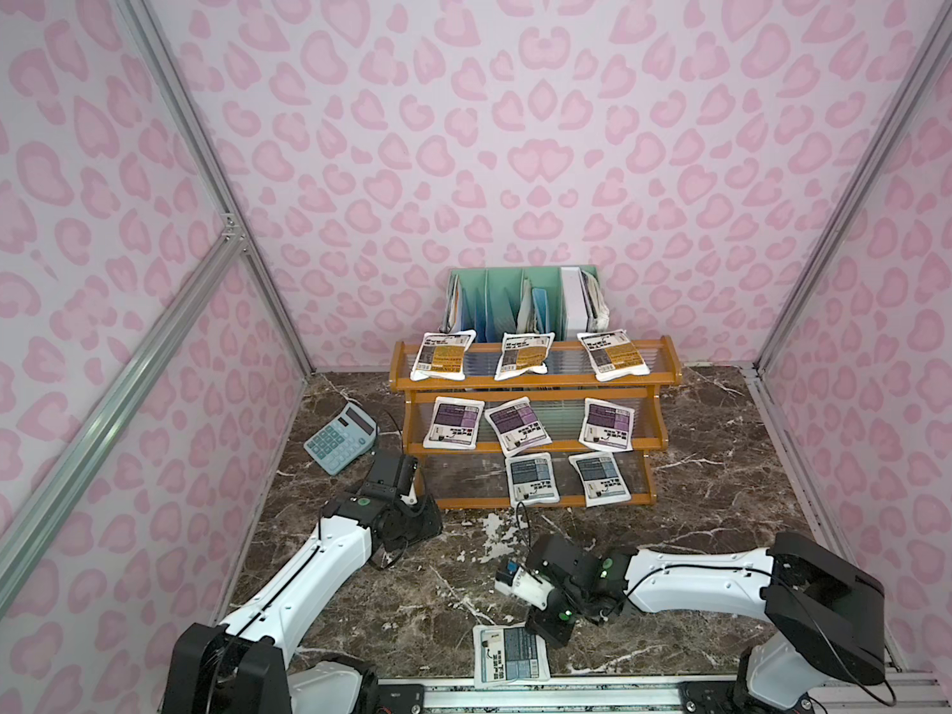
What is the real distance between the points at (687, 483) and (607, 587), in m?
0.488
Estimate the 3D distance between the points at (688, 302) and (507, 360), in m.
0.559
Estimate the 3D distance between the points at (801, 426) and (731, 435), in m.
0.195
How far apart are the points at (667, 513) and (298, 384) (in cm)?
95.9
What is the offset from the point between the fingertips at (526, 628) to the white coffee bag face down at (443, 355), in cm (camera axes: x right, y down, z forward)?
-14.2, -46.8, 0.5
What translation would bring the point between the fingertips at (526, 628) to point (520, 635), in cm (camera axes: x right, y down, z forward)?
-1.0, 0.9, -0.3
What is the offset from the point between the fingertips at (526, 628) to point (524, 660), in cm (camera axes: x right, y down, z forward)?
-0.4, 3.8, -2.8
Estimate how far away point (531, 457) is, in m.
1.026
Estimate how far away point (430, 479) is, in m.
1.042
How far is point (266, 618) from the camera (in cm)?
44.9
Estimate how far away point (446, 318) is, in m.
0.966
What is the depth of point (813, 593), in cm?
50.4
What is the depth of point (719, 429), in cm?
111.0
